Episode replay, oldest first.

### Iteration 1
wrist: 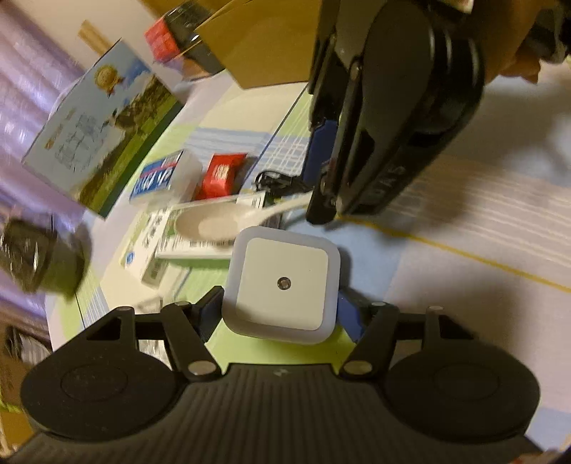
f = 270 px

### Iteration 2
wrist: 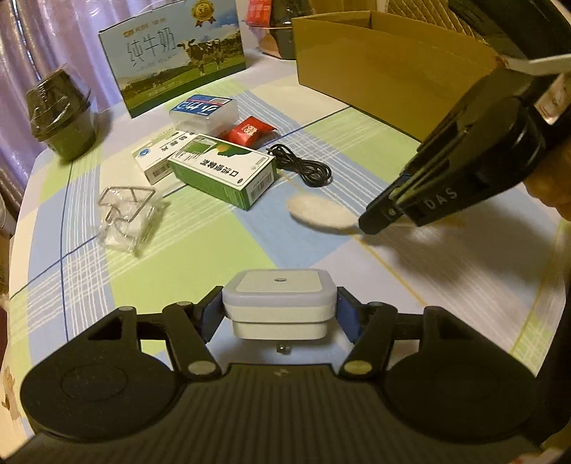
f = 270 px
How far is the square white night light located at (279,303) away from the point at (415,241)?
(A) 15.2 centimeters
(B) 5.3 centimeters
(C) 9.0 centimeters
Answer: A
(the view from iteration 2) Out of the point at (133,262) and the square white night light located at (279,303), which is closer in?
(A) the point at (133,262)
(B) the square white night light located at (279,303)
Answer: B
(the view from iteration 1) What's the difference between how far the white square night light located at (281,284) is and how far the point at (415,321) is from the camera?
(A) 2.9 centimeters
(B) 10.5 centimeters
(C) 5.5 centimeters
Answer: C
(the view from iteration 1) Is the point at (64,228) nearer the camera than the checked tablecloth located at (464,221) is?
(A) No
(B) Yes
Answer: A
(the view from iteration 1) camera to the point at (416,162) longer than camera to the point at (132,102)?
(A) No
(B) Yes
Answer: A
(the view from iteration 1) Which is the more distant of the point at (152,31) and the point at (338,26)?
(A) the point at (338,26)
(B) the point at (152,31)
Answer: B
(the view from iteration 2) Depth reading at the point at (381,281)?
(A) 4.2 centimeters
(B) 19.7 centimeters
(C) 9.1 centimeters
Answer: B
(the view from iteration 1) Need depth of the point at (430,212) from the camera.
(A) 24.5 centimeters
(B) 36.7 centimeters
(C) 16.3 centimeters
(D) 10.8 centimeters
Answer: C
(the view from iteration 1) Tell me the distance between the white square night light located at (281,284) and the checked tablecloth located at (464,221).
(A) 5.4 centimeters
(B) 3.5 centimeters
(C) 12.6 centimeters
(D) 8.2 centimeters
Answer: C
